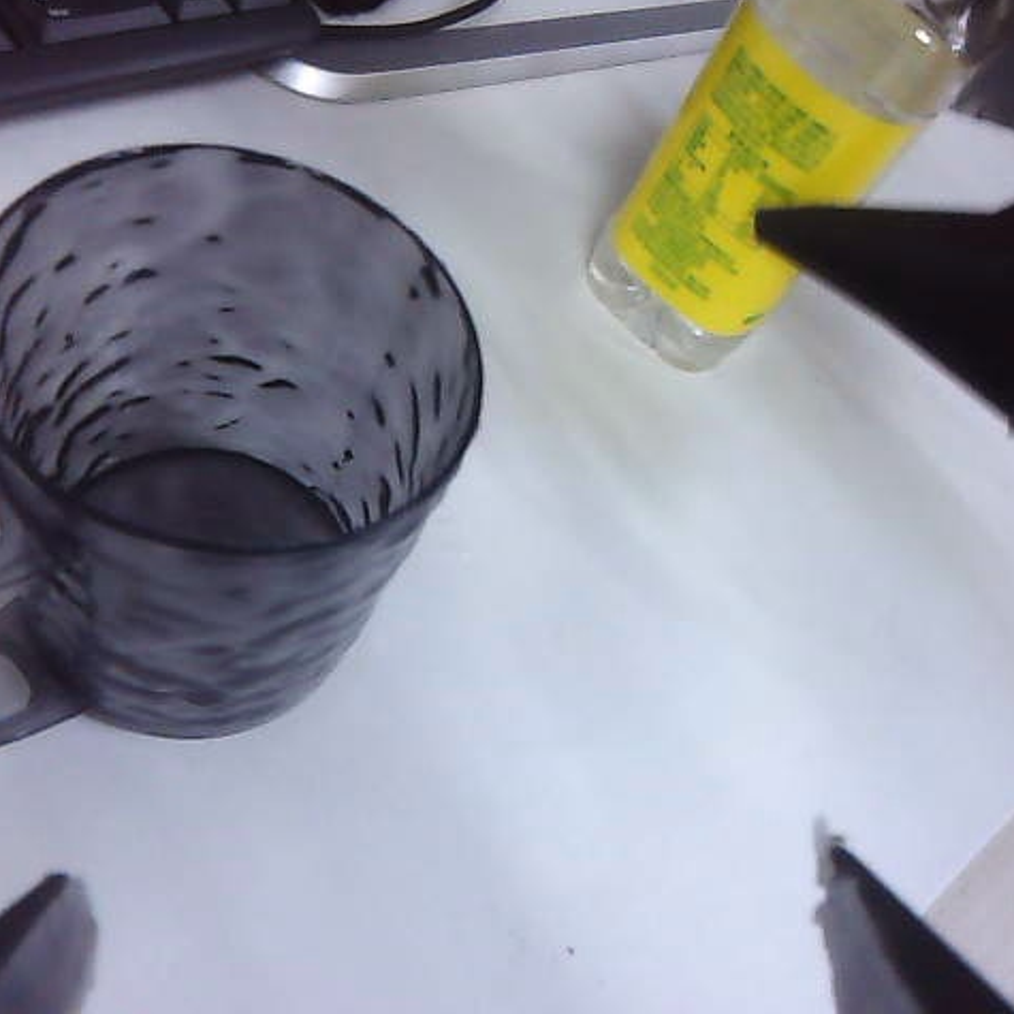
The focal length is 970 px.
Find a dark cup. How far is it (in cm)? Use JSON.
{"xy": [216, 438], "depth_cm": 23.8}
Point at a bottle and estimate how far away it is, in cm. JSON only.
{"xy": [750, 193], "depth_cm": 25.9}
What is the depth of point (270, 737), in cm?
21.7
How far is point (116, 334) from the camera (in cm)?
19.6
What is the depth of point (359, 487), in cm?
22.8
